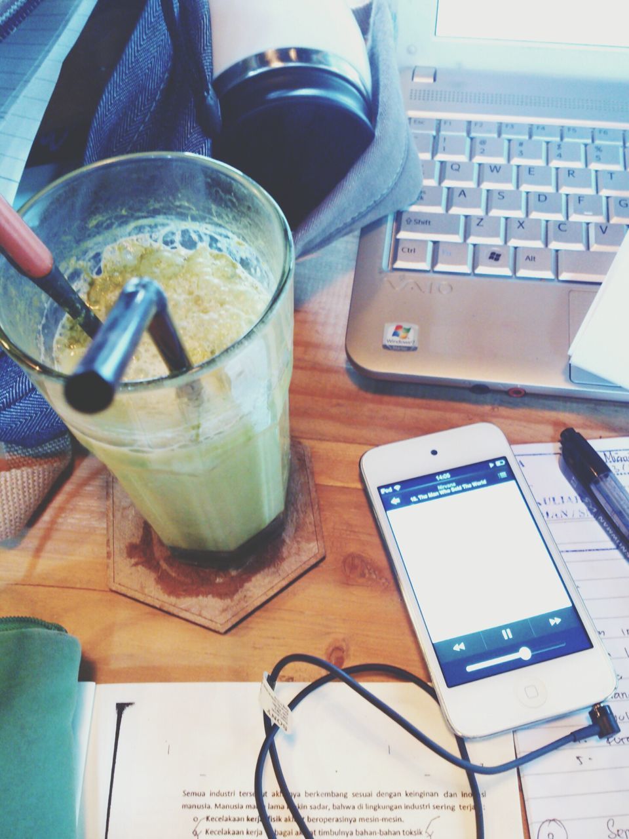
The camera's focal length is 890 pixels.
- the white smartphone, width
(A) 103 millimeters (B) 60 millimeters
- B
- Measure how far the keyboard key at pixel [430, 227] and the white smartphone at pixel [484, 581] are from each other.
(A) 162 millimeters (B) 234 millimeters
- A
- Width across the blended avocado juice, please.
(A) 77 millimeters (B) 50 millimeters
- A
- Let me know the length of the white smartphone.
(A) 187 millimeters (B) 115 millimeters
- B
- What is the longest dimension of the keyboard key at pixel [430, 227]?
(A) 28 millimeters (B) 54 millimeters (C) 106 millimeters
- A
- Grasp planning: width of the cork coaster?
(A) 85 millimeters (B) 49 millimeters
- A
